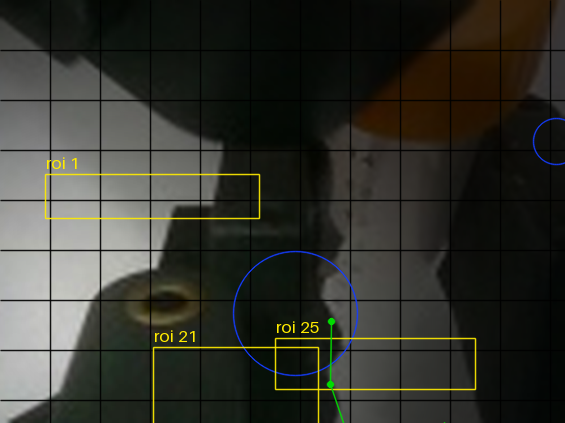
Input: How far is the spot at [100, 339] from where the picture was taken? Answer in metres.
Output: About 0.069 m.
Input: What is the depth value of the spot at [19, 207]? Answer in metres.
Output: Around 0.247 m.
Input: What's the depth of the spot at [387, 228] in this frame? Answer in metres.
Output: Around 0.090 m.
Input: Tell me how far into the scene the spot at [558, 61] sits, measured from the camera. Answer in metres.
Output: I'd say 0.263 m.
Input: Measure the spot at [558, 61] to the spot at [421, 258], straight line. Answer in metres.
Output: Estimated: 0.186 m.
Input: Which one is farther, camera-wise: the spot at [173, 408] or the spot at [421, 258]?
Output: The spot at [421, 258] is further.
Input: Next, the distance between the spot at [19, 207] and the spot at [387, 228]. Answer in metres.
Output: Best guess: 0.176 m.
